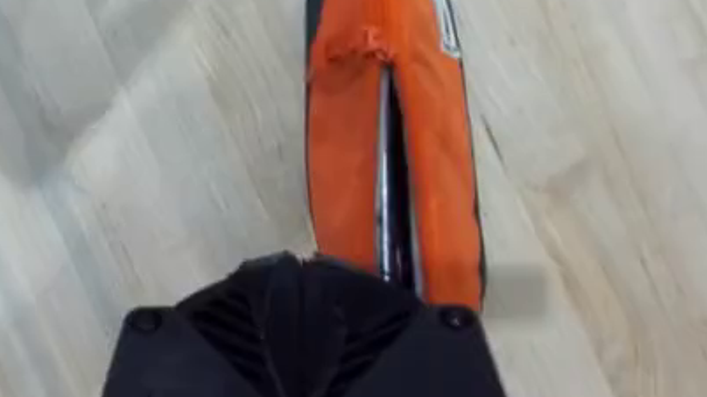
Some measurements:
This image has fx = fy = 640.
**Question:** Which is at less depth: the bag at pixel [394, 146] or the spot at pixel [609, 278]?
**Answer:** The bag at pixel [394, 146].

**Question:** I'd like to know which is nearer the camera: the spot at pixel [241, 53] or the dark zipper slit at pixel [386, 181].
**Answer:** The dark zipper slit at pixel [386, 181].

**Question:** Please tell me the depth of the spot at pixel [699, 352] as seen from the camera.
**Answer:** 38 centimetres.

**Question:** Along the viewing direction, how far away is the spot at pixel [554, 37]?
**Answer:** 39 centimetres.

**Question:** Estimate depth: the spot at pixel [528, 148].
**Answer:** 38 centimetres.

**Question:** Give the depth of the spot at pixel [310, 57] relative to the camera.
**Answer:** 36 centimetres.

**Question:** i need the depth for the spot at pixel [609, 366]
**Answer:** 38 centimetres.

